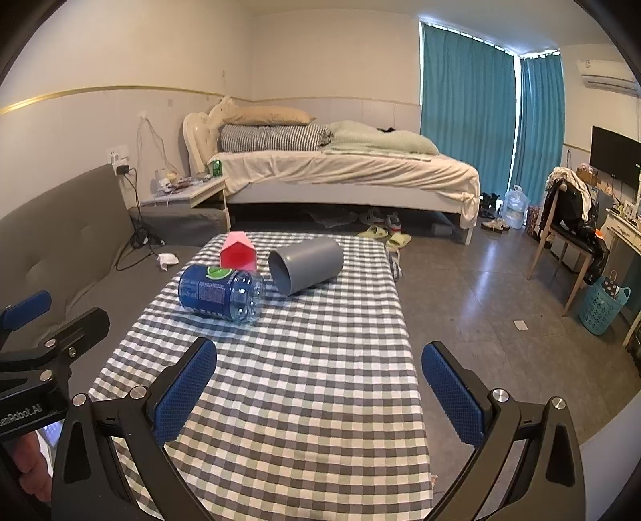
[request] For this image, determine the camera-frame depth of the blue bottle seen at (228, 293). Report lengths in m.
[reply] 0.283
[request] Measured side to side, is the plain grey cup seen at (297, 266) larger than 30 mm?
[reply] Yes.
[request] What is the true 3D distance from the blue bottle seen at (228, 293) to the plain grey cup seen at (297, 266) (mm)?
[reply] 105
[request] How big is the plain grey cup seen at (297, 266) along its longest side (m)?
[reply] 0.117
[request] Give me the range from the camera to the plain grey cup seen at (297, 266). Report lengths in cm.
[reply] 34.4
